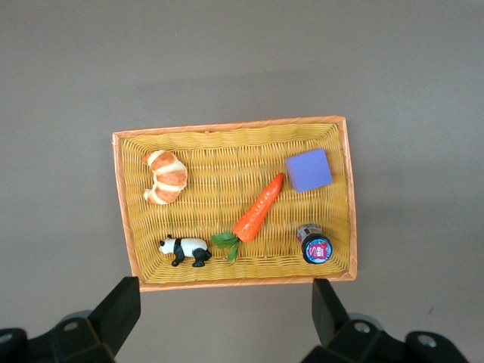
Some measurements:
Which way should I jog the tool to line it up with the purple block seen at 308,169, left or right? Right
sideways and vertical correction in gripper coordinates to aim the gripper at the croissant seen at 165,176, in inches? Left by 5.0 inches, then up by 1.8 inches
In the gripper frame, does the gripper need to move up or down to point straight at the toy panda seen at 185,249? Down
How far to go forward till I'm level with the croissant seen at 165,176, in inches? 13.7 inches
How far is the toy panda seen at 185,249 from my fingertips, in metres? 0.389 metres
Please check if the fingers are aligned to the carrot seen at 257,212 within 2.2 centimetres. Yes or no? No
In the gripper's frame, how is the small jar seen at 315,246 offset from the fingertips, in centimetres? Right by 12.6 centimetres, then down by 6.5 centimetres, then forward by 30.8 centimetres
